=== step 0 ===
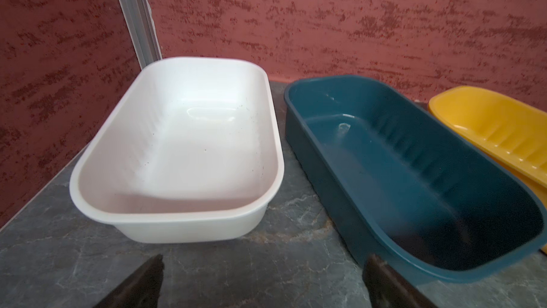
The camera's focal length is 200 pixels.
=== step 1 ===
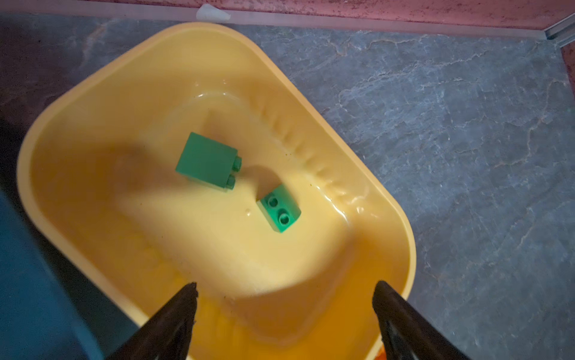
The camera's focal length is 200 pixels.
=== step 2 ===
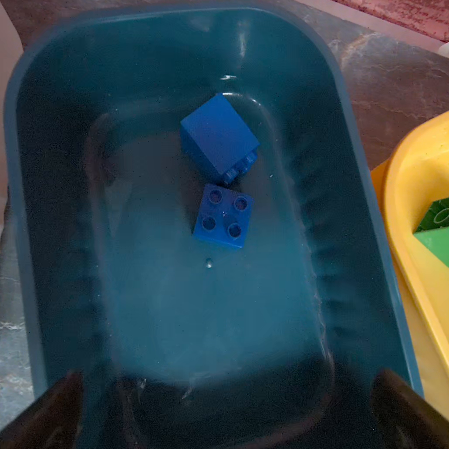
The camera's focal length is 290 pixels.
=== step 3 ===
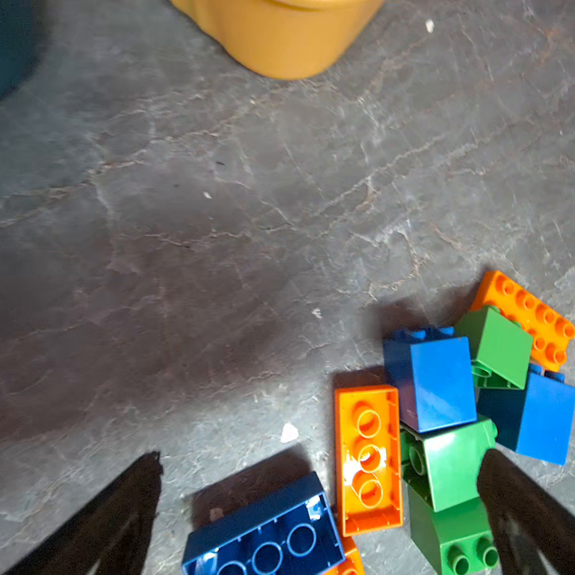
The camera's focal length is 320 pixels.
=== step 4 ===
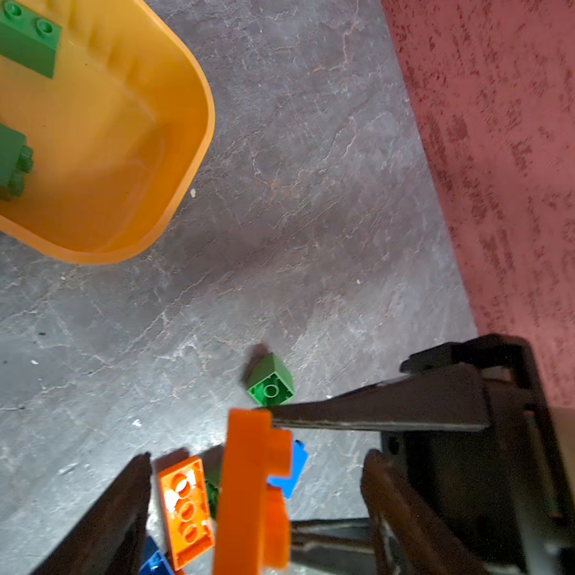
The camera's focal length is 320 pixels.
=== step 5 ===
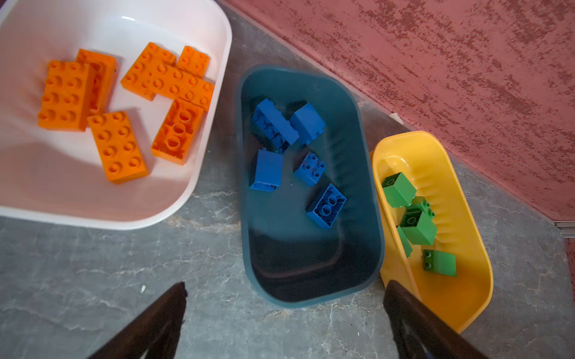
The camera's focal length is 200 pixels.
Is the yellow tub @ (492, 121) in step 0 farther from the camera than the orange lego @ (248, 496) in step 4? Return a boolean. true
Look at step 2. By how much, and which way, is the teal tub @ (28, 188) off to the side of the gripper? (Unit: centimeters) 8.5 left
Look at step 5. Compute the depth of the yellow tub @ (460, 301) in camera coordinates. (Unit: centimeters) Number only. 28.8
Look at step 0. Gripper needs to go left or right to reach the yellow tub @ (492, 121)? right
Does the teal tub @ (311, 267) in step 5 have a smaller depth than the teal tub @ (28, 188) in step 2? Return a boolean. false
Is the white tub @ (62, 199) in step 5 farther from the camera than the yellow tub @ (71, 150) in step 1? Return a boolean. true
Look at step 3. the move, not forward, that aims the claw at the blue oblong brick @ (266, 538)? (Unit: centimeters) 2.3 left / 7.0 down
